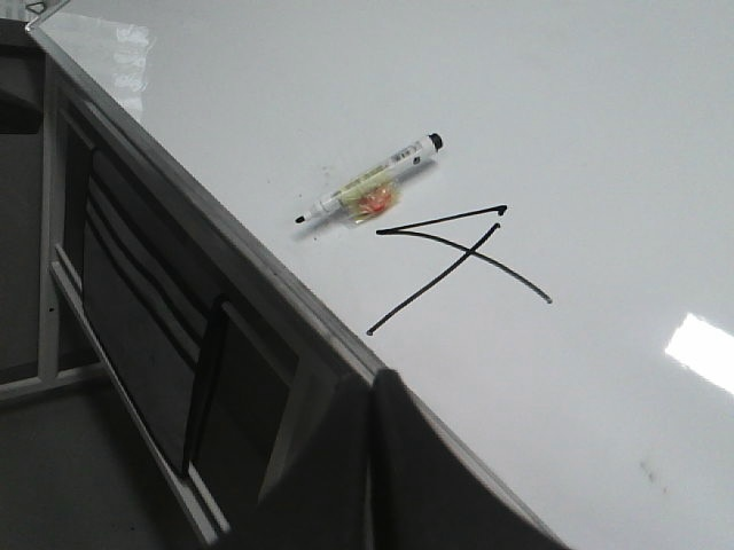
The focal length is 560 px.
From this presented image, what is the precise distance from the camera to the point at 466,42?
52.4 cm

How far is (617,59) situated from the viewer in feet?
1.494

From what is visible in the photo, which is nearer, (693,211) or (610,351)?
(610,351)

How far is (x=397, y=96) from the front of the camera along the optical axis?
0.515 meters

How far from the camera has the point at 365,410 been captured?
3.73 inches

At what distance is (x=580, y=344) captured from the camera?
0.343m

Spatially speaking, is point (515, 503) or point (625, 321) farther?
point (625, 321)

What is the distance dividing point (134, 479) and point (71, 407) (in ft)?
0.850

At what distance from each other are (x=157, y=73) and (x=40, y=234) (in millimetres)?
585

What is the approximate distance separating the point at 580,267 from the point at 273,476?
0.365 metres

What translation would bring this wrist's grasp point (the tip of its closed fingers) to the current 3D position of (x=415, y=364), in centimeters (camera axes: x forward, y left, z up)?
(25.2, -2.8, -3.5)

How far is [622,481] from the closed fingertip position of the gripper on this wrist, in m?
0.237

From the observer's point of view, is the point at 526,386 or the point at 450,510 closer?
the point at 450,510

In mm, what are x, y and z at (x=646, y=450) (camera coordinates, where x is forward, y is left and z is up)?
(301, -146, -100)

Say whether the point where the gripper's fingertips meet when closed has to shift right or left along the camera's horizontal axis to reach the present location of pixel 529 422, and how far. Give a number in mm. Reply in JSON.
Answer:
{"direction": "right", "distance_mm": 91}

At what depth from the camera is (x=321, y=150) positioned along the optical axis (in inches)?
20.04

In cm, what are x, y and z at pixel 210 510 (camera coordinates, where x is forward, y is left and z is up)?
(70.2, 20.0, -30.7)

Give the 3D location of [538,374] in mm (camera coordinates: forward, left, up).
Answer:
(341, -101, -67)

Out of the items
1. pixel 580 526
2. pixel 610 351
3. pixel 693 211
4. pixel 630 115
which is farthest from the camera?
pixel 630 115

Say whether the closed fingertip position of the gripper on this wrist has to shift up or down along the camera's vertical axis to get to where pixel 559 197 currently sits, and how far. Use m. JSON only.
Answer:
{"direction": "up", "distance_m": 0.079}

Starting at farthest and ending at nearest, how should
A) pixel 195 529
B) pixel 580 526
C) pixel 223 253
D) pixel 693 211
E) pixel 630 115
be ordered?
pixel 195 529 → pixel 223 253 → pixel 630 115 → pixel 693 211 → pixel 580 526

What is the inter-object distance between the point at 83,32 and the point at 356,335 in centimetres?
65.9

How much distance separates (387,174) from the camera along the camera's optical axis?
0.444 meters

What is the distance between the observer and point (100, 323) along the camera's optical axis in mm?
913

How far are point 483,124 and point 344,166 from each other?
0.122 m

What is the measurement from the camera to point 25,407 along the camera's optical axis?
130.8cm

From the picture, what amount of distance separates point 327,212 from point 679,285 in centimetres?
26.1
